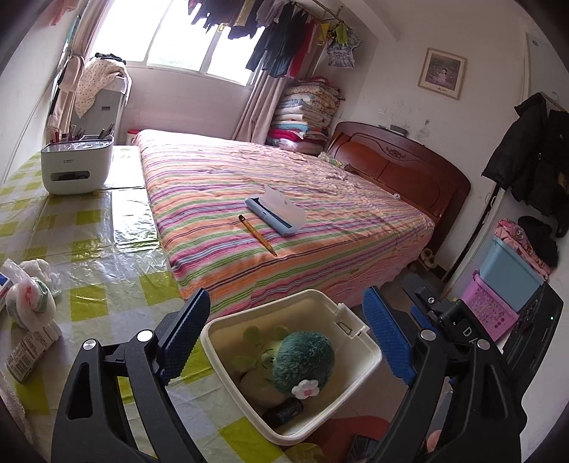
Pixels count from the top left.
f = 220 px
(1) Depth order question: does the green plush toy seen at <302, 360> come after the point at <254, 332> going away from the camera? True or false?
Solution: false
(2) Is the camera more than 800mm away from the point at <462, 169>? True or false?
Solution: true
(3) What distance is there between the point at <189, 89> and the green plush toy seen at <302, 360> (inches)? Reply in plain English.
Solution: A straight line from the point at <189, 89> to the green plush toy seen at <302, 360> would be 111.6in long.
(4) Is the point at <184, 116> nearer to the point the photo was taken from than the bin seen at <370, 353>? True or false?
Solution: false
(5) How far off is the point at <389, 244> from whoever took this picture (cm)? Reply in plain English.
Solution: The point at <389, 244> is at a depth of 82.8cm.
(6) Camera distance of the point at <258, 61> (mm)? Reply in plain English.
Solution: Measured from the camera, the point at <258, 61> is 1964mm away.
